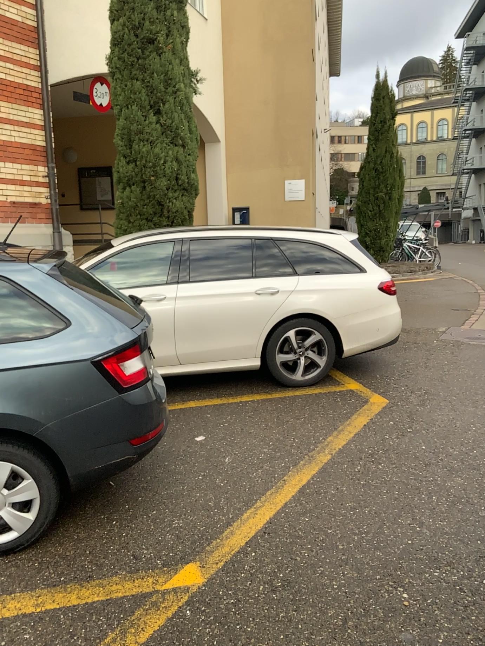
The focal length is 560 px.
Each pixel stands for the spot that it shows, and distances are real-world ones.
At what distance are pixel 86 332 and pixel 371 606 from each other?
1.76 meters

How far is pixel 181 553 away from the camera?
267 cm

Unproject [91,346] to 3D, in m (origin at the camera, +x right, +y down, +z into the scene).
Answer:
(-0.73, 0.11, 2.74)

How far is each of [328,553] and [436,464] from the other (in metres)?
1.21

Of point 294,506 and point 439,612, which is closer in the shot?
point 439,612

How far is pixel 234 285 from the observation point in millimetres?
4970

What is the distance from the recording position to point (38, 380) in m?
2.63

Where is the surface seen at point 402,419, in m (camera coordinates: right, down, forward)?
(1.21, 0.73, 4.27)

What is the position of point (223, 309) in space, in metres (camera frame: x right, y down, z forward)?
(-0.17, -0.12, 4.90)

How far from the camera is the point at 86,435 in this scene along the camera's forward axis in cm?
273

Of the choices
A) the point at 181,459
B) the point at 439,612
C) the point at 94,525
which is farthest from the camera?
the point at 181,459

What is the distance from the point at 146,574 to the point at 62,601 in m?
0.36

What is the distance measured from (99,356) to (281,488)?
1344mm

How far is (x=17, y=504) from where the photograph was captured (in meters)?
2.70

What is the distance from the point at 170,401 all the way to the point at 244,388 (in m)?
0.68

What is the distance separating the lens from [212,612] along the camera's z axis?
2.28 meters

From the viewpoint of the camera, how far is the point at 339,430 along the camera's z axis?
4115mm

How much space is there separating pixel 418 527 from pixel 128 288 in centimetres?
298

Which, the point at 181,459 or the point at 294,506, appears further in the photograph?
the point at 181,459

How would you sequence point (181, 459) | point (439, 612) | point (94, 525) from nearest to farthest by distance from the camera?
1. point (439, 612)
2. point (94, 525)
3. point (181, 459)

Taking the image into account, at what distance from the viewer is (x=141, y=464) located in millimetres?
3605

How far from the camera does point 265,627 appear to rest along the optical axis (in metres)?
2.20
